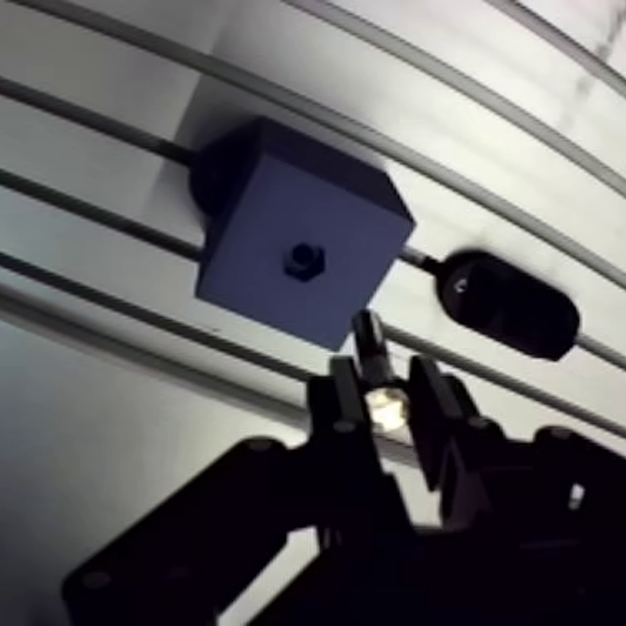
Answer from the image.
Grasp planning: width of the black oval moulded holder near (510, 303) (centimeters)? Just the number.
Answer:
4.5
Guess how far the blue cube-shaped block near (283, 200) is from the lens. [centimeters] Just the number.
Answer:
26.5
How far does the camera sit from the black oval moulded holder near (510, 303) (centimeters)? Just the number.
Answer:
35.8
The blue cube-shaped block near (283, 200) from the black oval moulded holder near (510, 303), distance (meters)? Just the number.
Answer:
0.169
